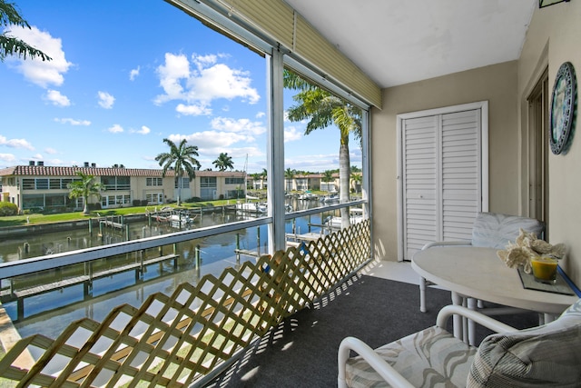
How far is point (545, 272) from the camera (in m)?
1.454
